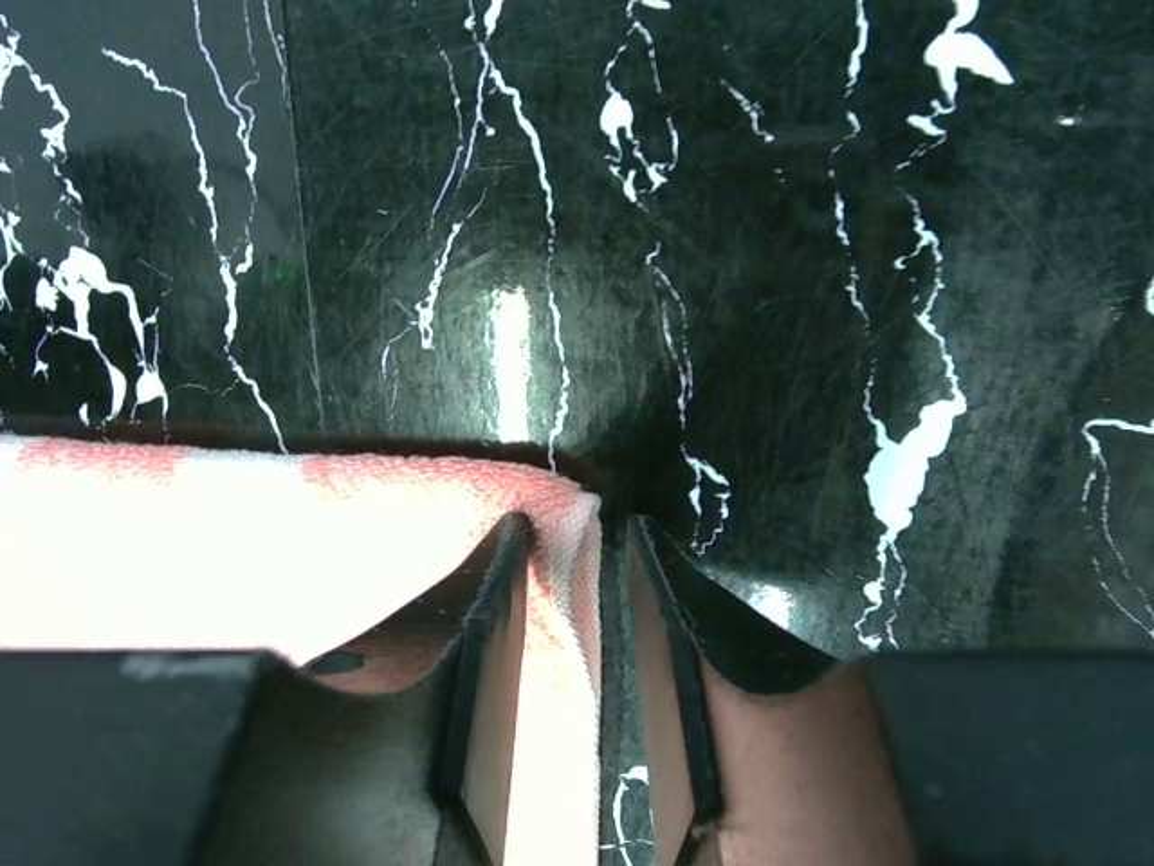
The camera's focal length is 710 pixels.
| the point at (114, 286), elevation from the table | 0.0 cm. |
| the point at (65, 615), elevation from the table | 1.5 cm. |
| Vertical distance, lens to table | 13.7 cm. |
